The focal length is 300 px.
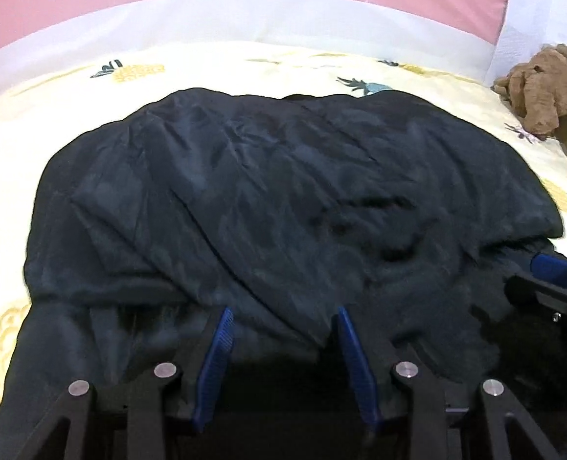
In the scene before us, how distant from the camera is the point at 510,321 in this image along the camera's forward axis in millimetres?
148

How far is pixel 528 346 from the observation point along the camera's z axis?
0.428 feet

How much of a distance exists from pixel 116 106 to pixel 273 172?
38.9 centimetres

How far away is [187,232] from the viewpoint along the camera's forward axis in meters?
0.153

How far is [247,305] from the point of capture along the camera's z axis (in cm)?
14.2

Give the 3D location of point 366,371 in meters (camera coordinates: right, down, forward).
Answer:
(0.022, 0.038, 0.073)

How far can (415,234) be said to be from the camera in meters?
0.153

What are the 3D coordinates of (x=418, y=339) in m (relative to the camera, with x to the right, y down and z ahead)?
(0.072, 0.059, 0.143)

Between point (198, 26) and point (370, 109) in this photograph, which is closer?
point (370, 109)

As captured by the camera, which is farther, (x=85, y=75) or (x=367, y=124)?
(x=85, y=75)

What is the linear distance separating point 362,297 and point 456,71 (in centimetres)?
102.1

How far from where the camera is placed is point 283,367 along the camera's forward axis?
0.126 metres

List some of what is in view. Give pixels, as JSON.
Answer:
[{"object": "brown plush toy", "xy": [550, 102]}]

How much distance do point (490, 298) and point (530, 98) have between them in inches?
32.33

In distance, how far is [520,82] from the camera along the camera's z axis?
630 millimetres

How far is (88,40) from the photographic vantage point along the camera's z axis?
495mm

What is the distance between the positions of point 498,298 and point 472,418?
149 mm

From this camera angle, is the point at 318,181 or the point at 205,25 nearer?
the point at 318,181
